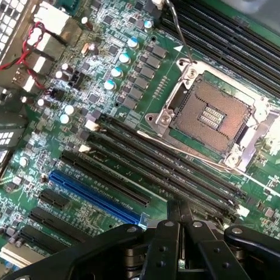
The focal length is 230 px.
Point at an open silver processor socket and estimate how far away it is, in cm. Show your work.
Position in the image: (210, 113)
Endpoints: (229, 169), (265, 96)
Size in pixels = √((265 − 229)² + (169 − 96)²) = 81 px
Actual size ≈ 7.1 cm
Distance from the camera = focal length × actual size / size in pixels = 230 × 7.1 / 81 = 20.2 cm
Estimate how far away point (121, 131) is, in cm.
20.6
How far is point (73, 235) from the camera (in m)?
0.208
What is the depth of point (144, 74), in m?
0.197
